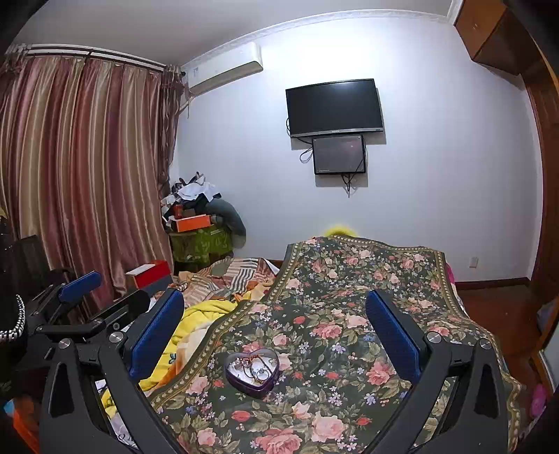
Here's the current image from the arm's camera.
[request] Depth estimate for point column 312, row 120, please. (Unit: m) A rough figure will do. Answer in a sentence.
[reply] That's 1.5 metres.
[request] Point column 356, row 287 vs point column 181, row 340: is the first one farther from the camera?
[reply] yes
[request] More than 3.4 metres between the camera and point column 278, row 205?
[reply] no
